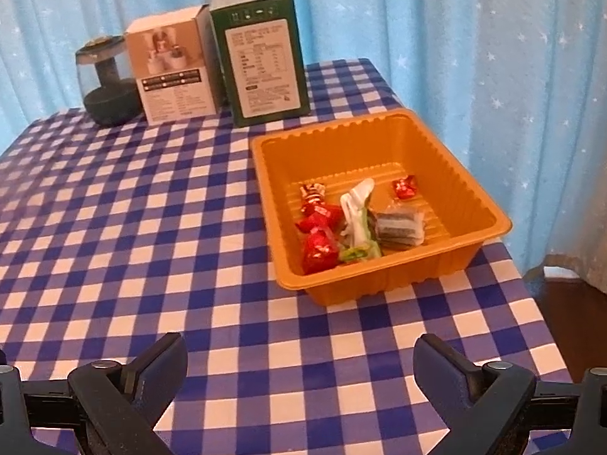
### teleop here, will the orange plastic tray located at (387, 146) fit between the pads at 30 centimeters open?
yes

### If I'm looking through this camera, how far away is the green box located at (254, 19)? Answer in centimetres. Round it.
64 centimeters

